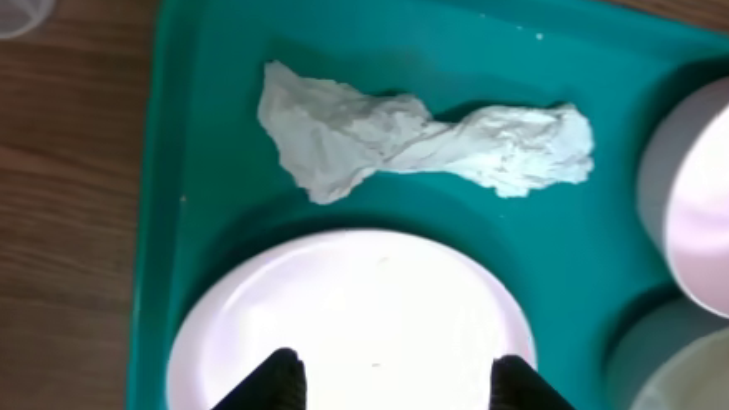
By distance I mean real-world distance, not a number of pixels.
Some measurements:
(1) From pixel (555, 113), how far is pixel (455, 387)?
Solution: Pixel (555, 113) and pixel (455, 387) are 6.4 in apart.
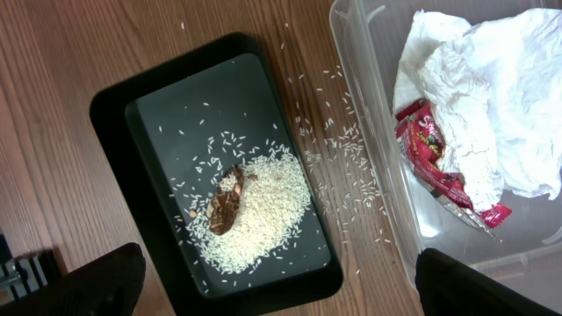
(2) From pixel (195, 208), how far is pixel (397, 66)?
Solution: Pixel (195, 208) and pixel (397, 66) are 10.3 in apart.
